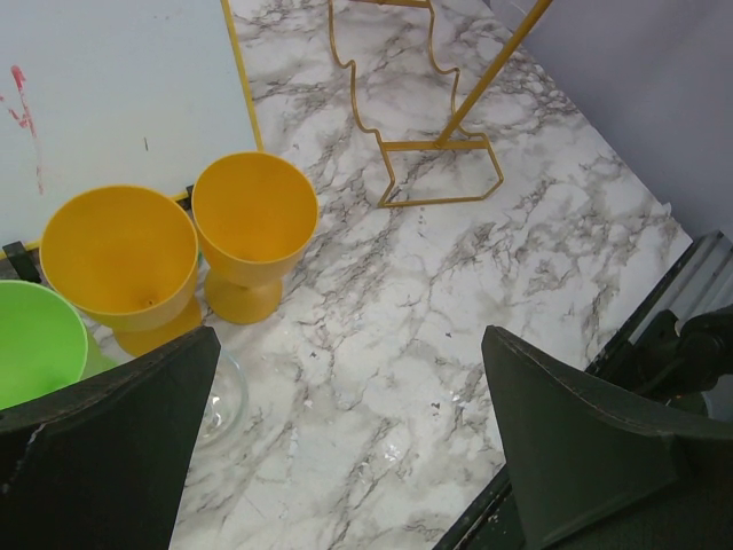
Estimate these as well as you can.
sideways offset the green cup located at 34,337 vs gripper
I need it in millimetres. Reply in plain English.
210 millimetres to the left or so.
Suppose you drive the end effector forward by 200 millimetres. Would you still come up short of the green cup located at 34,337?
No
